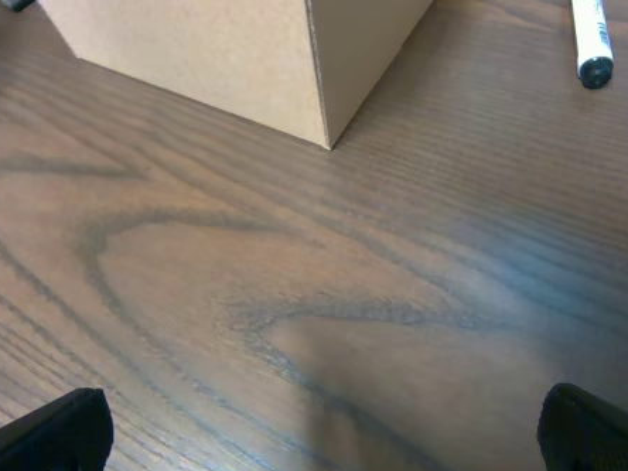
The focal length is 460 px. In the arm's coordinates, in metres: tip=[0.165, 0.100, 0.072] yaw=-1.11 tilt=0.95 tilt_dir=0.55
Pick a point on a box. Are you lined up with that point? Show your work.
Box: pixel (282, 61)
Where the gripper would land if it went straight down: (347, 461)
Gap right in the picture ~ -0.021 m
Gap up in the picture ~ 0.153 m
Picture right, in the arm's axes = (cos(yaw), sin(yaw)) = (cos(-1.11), sin(-1.11)) = (0.445, -0.896)
Picture up, in the arm's axes = (-sin(yaw), cos(yaw)) = (0.896, 0.445)
Move = gap right * picture right + gap up * picture up = -0.021 * (0.445, -0.896) + 0.153 * (0.896, 0.445) = (0.128, 0.087) m
Target = tip + move = (0.165, 0.100) + (0.128, 0.087) = (0.293, 0.187) m
Length of the move = sqrt(0.128**2 + 0.087**2) = 0.155 m
Lined up (within 0.02 m)? 0.155 >= 0.02, so no
